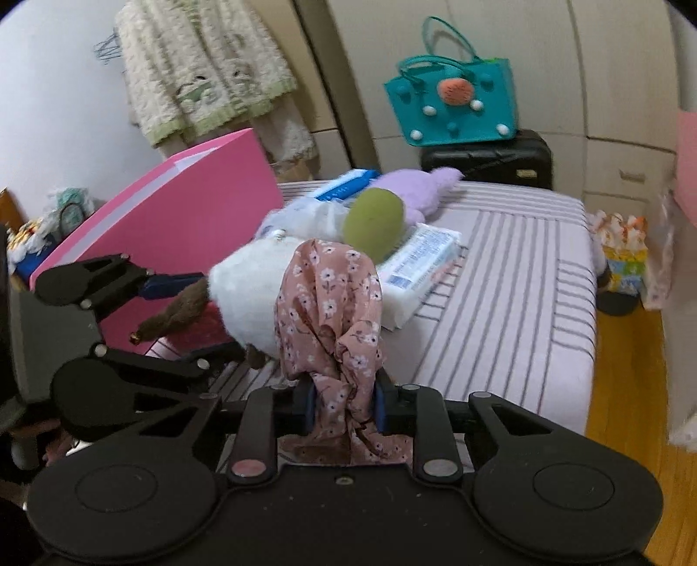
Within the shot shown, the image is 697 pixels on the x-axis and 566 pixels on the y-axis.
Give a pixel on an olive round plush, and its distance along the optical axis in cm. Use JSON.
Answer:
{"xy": [377, 222], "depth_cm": 20.1}

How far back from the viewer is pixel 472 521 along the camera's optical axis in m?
0.045

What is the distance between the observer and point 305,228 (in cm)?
21.8

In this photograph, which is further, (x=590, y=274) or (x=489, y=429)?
(x=590, y=274)

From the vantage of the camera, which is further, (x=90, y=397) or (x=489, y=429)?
(x=90, y=397)

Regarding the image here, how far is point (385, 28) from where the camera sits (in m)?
0.666

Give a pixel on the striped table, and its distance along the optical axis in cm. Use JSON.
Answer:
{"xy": [514, 279], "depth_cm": 19.5}

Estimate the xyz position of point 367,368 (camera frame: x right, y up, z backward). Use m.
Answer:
(0.009, -0.026, -0.122)

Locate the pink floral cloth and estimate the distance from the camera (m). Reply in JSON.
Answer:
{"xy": [331, 305], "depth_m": 0.129}

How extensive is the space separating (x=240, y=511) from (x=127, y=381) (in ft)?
0.454

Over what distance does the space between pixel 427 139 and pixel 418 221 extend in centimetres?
61.6

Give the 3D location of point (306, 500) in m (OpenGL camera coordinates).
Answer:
(-0.007, -0.038, -0.054)

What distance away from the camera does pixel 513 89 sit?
2.021 feet

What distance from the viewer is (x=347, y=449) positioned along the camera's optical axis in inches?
4.90

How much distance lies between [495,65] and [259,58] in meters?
0.743

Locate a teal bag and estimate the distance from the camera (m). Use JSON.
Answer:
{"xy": [453, 105], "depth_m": 0.608}

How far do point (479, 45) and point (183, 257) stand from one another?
88.3cm

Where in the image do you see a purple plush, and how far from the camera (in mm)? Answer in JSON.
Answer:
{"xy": [418, 187], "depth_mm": 252}

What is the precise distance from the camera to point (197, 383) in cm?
16.3

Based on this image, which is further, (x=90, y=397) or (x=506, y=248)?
(x=506, y=248)

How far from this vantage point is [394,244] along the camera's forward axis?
0.210 meters

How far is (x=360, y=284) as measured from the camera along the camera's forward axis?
0.438 feet
